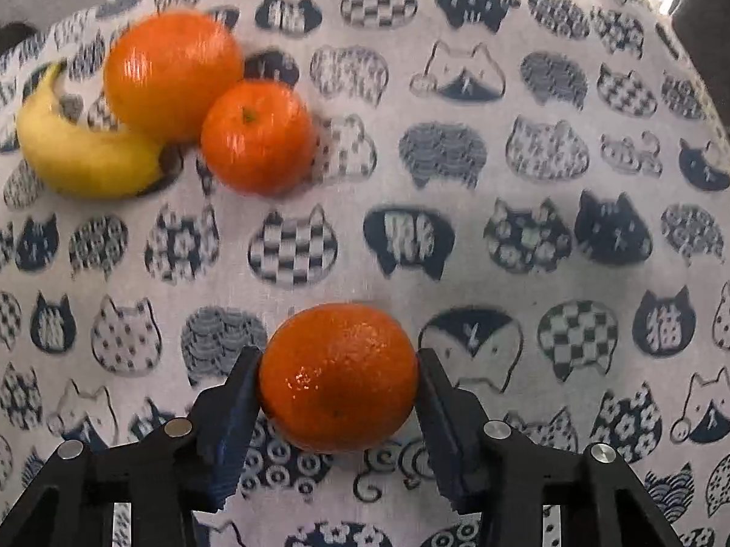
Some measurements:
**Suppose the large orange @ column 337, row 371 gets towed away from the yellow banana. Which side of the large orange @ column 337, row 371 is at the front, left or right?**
Right.

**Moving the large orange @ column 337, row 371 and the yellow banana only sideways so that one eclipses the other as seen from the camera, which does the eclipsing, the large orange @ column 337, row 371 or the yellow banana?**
The large orange.

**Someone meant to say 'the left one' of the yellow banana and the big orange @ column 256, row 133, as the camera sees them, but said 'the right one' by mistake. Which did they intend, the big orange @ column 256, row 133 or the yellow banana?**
The yellow banana.

